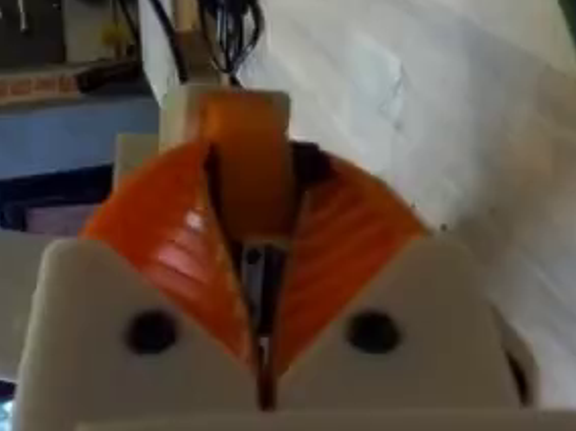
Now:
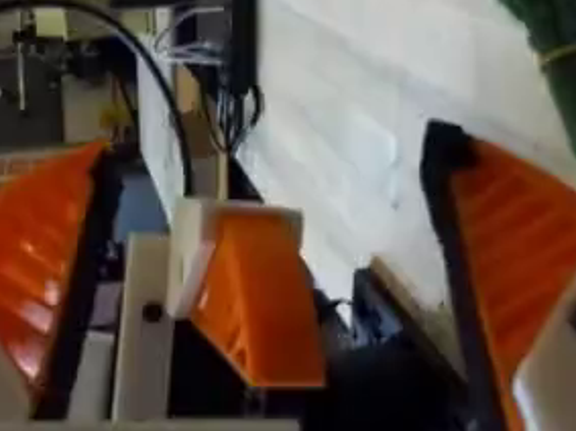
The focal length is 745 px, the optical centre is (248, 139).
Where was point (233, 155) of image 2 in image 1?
[233, 75]
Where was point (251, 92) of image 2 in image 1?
[250, 11]
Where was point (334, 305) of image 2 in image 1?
hidden
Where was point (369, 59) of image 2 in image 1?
out of view
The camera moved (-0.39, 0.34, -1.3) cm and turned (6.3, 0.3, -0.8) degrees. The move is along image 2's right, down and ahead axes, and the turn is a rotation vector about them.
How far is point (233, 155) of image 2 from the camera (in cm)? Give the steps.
Same point in image 1: (233, 75)
Lens distortion: small
Corrected for the turn = (233, 75) rotated by (-6.3, -0.3, 0.8) degrees = (229, 157)
Shift in x = 229 - 233 = -4 px, too small to triangulate
Depth by eye ≈ 96.1 cm
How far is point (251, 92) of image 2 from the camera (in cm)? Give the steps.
Same point in image 1: (250, 11)
Lens distortion: small
Corrected for the turn = (250, 11) rotated by (-6.3, -0.3, 0.8) degrees = (247, 94)
Shift in x = 247 - 251 = -4 px, too small to triangulate
Depth by eye ≈ 84.2 cm
